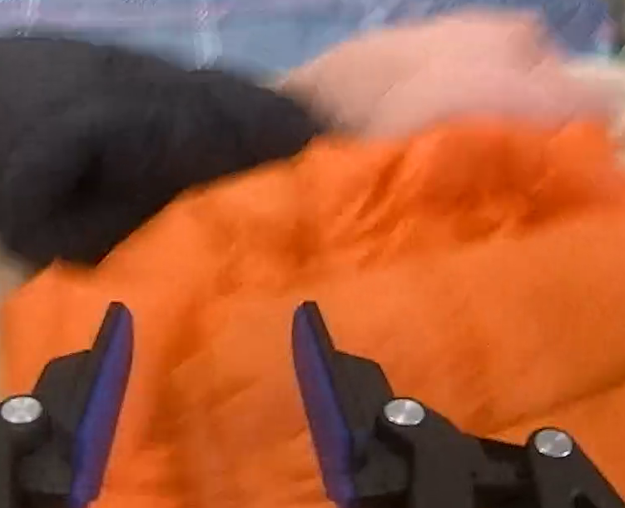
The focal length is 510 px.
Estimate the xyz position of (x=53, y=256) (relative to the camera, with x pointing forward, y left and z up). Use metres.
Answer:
(0.224, 0.123, -0.004)

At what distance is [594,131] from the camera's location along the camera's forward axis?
268mm

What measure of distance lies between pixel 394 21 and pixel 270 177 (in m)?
0.760

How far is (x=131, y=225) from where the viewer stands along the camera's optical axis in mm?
238

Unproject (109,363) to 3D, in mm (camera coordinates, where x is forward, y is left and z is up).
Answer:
(93, 39, -22)

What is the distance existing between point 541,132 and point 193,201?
0.653ft

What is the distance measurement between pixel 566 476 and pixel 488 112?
259mm

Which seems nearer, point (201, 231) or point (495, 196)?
point (201, 231)

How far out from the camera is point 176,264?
0.709ft

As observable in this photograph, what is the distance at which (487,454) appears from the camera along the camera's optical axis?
0.081 m

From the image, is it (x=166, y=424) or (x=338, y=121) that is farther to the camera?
(x=338, y=121)

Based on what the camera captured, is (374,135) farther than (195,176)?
Yes

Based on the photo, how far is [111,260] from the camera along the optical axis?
0.219 metres

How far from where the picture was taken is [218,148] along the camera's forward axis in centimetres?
25.9

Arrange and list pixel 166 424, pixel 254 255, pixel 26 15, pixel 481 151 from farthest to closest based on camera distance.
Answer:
pixel 26 15 > pixel 481 151 > pixel 254 255 > pixel 166 424

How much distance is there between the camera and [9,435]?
65 millimetres

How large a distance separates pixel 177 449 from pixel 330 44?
2.666ft

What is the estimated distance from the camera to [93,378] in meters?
0.086

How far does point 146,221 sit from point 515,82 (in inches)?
9.32

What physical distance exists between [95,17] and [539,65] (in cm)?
72.7

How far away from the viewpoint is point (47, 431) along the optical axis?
0.231ft

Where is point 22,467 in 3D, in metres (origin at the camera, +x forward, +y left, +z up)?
(0.064, 0.041, -0.034)

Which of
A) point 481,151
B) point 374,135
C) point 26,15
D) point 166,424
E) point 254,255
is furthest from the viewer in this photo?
point 26,15
